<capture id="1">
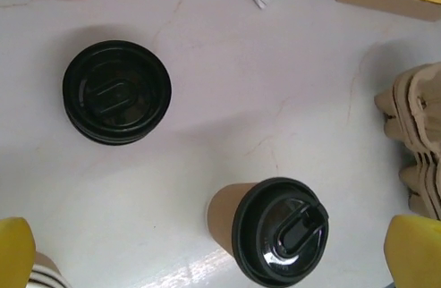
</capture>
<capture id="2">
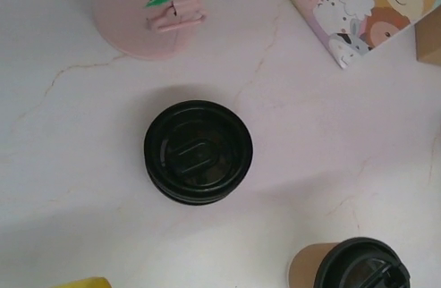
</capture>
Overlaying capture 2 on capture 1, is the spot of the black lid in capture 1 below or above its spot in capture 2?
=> above
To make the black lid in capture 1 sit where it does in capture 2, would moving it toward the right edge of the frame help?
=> yes
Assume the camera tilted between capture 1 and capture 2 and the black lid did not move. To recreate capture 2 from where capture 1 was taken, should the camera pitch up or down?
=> up
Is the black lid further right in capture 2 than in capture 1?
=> yes
